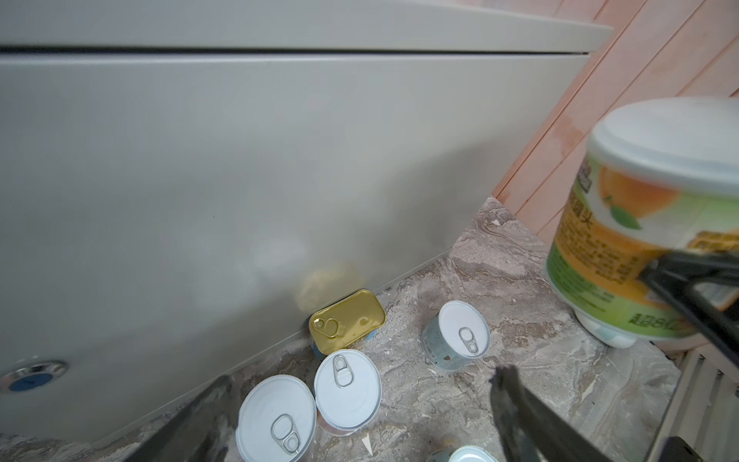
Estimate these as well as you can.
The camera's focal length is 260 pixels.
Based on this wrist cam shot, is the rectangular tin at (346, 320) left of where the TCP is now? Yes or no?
Yes
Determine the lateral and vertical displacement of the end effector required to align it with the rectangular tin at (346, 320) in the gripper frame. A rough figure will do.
Left by 0.02 meters, then down by 0.15 meters
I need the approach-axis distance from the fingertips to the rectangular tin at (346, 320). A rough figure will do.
0.20 meters
